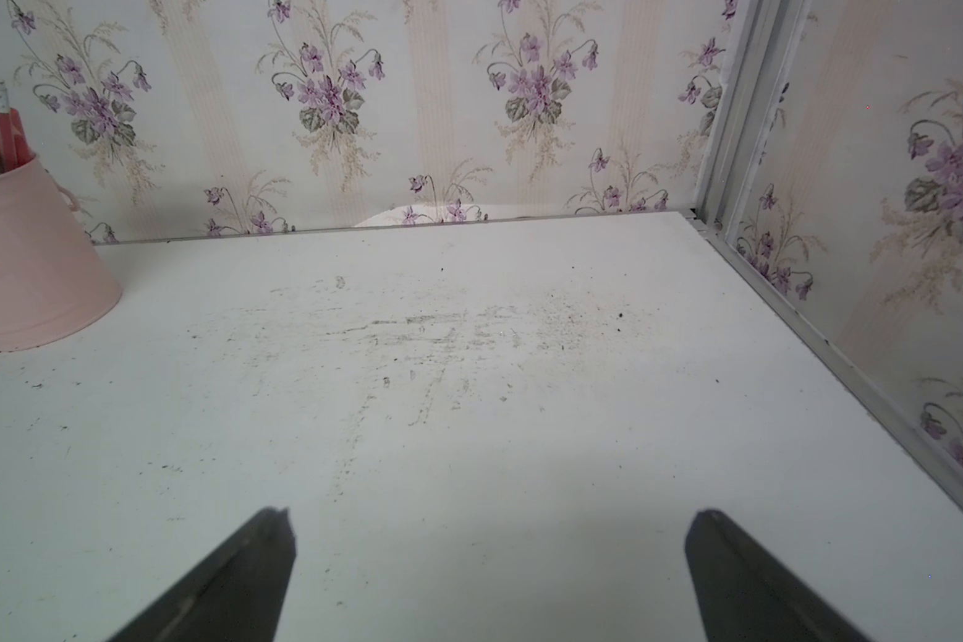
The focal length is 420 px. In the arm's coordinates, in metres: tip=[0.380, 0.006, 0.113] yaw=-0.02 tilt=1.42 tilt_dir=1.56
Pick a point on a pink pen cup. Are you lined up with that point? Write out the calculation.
Pink pen cup: at (13, 266)
Going straight down, the gripper lands: below the picture
Error right in the picture ≈ -0.335 m
Error up in the picture ≈ 0.200 m
Picture right, in the arm's axes = (cos(yaw), sin(yaw)) = (cos(-0.02), sin(-0.02)) = (1.000, -0.020)
Picture up, in the arm's axes = (-sin(yaw), cos(yaw)) = (0.020, 1.000)
Move = error right × picture right + error up × picture up = -0.335 × (1.000, -0.020) + 0.200 × (0.020, 1.000) = (-0.331, 0.207) m
Target = tip + move = (0.380, 0.006) + (-0.331, 0.207) = (0.049, 0.213) m
Length of the move = √((-0.331)² + 0.207²) = 0.390 m
Lined up (within 0.02 m)? 0.390 ≥ 0.02, so no
